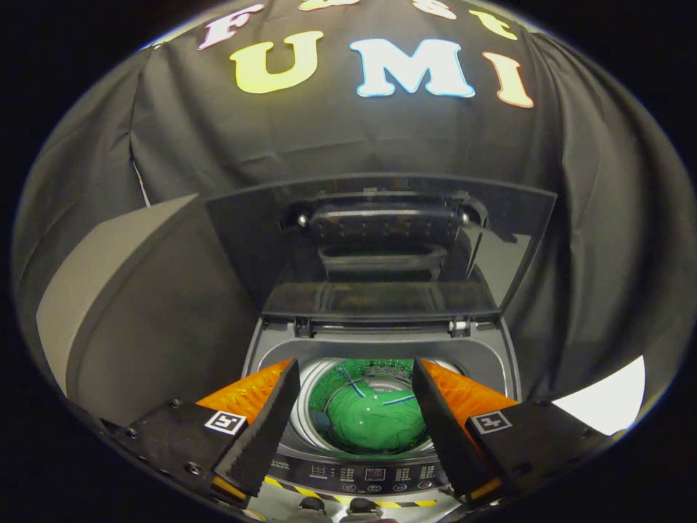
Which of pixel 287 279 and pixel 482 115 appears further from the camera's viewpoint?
pixel 482 115

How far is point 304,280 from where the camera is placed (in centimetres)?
27.9

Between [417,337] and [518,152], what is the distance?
2.640ft

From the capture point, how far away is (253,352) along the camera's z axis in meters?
0.296

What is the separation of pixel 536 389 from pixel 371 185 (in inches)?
42.83

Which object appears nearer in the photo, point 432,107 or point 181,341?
point 181,341

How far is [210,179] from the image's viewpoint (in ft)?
2.340

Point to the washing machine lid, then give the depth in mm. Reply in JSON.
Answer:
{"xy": [380, 247], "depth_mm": 235}

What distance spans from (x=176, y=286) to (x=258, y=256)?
105 mm

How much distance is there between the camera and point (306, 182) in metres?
0.204

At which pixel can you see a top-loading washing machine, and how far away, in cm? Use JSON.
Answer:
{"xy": [508, 363], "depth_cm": 22.9}

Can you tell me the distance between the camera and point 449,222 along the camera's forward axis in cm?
21.0

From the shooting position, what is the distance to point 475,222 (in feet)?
0.683

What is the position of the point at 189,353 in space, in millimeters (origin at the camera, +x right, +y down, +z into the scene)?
(-182, 115, 205)

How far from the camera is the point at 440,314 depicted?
290 millimetres

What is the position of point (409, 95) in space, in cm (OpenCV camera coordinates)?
(16.6, -56.4, 51.4)

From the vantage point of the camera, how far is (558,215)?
0.575 m

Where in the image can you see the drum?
[308,407]

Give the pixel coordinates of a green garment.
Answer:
(374,421)

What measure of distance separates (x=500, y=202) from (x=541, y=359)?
93.9 centimetres

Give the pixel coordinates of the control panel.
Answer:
[369, 476]

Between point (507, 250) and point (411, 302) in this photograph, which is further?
point (411, 302)
